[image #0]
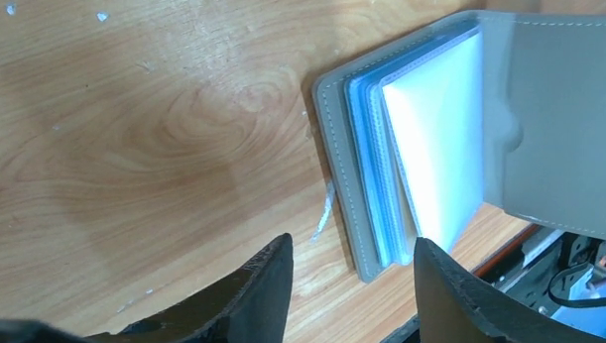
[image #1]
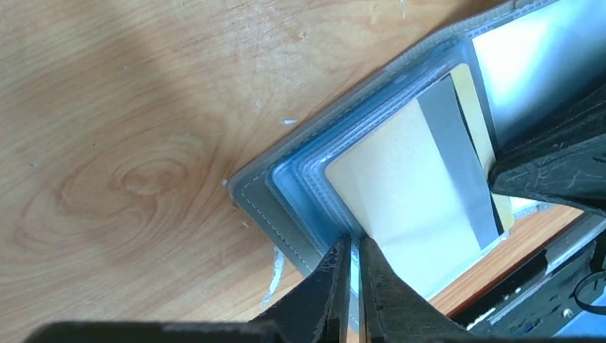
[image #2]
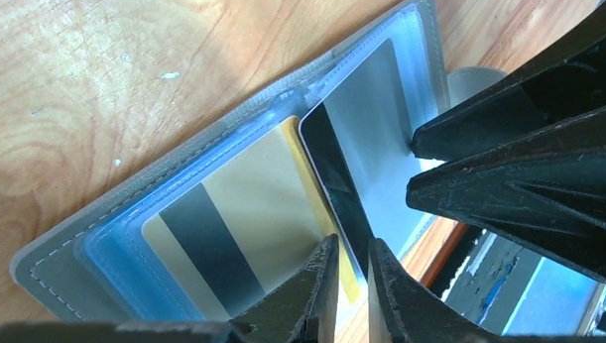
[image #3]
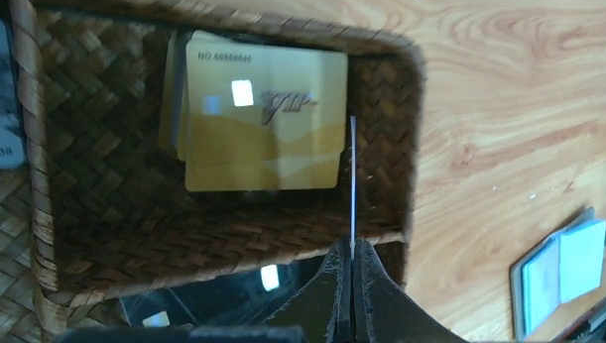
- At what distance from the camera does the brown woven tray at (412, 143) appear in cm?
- 20.6 cm
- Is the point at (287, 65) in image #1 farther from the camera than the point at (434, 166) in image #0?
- nope
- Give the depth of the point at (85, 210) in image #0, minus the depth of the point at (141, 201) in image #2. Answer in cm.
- 2.5 cm
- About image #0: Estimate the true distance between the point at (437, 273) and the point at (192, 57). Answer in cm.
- 9.2 cm
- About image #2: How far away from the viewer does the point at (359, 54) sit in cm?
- 14.7 cm
